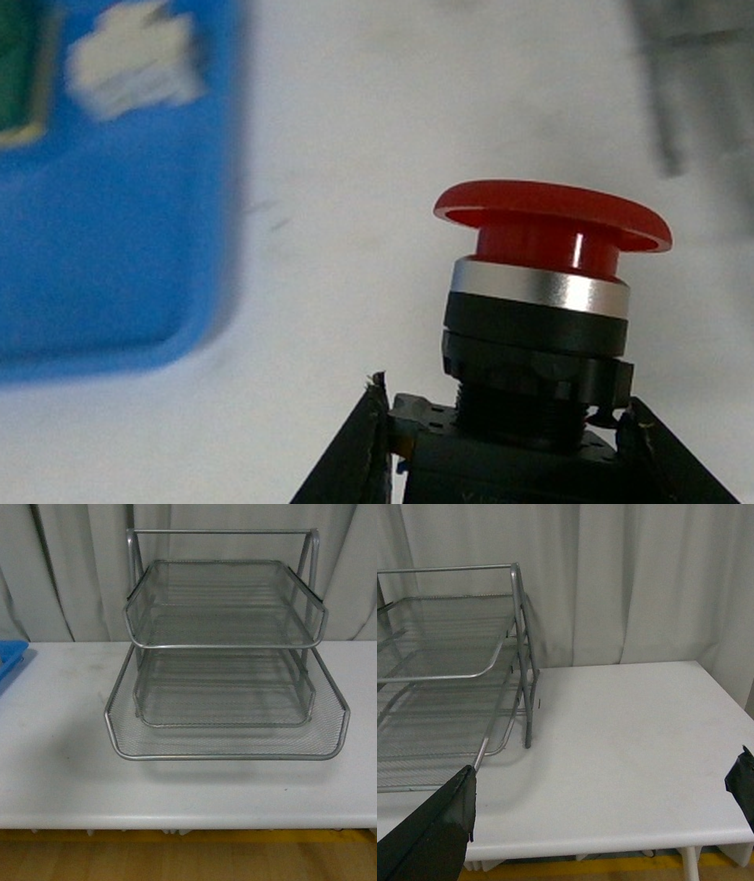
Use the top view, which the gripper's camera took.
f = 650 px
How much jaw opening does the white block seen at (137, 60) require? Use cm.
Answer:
7.9 cm
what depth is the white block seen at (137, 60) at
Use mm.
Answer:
413 mm
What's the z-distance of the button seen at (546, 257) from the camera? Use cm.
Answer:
8.7 cm
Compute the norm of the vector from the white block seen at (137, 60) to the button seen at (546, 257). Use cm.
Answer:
40.6 cm
